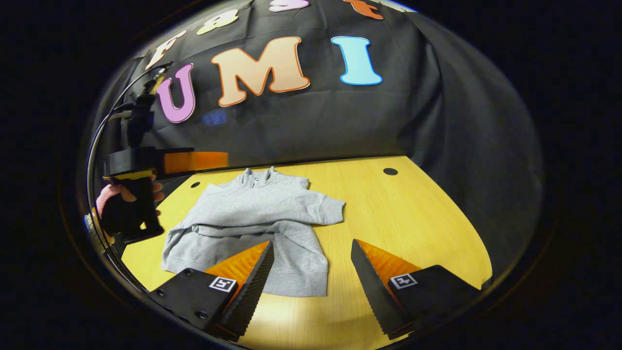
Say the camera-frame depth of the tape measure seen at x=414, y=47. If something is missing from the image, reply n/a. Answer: n/a
